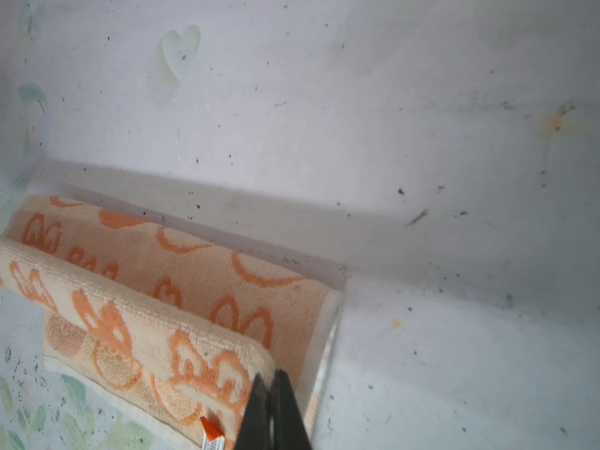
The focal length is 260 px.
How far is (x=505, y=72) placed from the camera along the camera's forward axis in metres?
0.125

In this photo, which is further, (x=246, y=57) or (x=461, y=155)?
(x=246, y=57)

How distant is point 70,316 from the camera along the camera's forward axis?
0.147 meters

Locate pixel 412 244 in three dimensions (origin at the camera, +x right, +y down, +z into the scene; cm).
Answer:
(5.4, 1.0, 13.5)

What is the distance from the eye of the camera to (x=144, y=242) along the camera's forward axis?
0.518 feet

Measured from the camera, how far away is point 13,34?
0.239 metres

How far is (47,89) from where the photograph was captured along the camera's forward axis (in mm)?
224

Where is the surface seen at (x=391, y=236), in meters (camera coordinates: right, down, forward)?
(0.045, 0.006, 0.138)

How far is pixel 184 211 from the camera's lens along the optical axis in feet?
0.581

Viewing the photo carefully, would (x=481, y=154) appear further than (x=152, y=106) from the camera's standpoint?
No

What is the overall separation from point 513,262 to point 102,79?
0.292 m

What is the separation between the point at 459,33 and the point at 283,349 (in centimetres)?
15.4

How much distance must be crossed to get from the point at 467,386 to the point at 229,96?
0.195 metres

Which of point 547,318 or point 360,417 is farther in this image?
point 360,417

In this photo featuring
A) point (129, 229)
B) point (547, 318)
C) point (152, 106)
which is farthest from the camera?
point (152, 106)

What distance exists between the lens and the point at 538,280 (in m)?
0.121

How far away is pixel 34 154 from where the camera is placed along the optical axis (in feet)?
0.760

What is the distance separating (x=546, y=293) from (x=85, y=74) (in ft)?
1.082

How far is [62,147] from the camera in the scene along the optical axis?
21.8 cm

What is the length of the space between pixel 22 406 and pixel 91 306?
0.271 m

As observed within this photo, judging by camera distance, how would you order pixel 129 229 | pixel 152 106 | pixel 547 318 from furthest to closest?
pixel 152 106
pixel 129 229
pixel 547 318

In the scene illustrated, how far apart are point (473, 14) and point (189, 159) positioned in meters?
0.165

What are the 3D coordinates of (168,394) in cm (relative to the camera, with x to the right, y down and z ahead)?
(-9.4, 11.3, 17.3)
